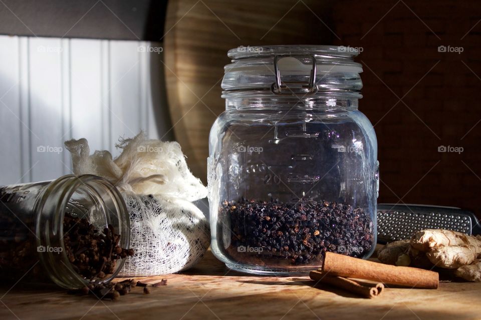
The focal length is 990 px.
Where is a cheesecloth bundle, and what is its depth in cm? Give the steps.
Position in the image: (152, 201)
Endpoints: (118, 144), (191, 265)
Apparent span = sqrt((191 - 118)**2 + (265 - 144)**2) = 141 px
Actual span ~ 10.2 cm
Depth = focal length * actual span / apparent span = 990 * 10.2 / 141 = 71.6 cm
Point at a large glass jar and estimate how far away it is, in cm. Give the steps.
Position in the image: (292, 161)
Endpoints: (286, 273), (296, 47)
Apparent span = sqrt((296 - 286)**2 + (273 - 47)**2) = 226 px
Actual span ~ 15.8 cm
Depth = focal length * actual span / apparent span = 990 * 15.8 / 226 = 69.2 cm
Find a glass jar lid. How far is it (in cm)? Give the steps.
Position in the image: (292, 71)
Endpoints: (225, 71), (361, 71)
Apparent span = 361 - 225 = 136 px
Actual span ~ 9.5 cm
Depth = focal length * actual span / apparent span = 990 * 9.5 / 136 = 69.2 cm
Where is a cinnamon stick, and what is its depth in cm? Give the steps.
Position in the image: (379, 272)
Endpoints: (323, 262), (439, 282)
Apparent span = sqrt((439 - 323)**2 + (282 - 262)**2) = 118 px
Actual span ~ 7.7 cm
Depth = focal length * actual span / apparent span = 990 * 7.7 / 118 = 64.6 cm
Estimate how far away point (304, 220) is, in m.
0.67
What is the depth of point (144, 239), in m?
0.69
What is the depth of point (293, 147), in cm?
68.7
